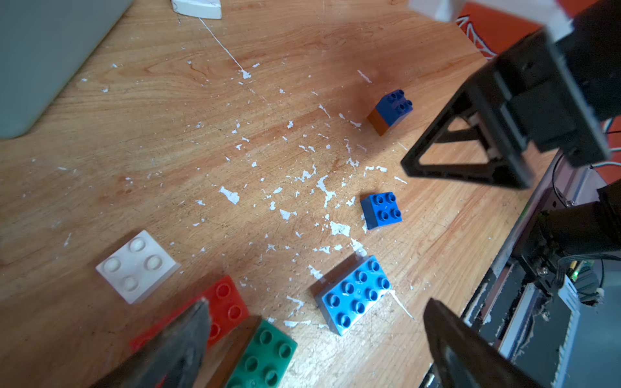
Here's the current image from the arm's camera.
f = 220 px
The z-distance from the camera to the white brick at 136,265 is 14.5 cm.
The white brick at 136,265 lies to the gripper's left.
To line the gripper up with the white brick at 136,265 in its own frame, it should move 11.8 cm left and 2.1 cm down.
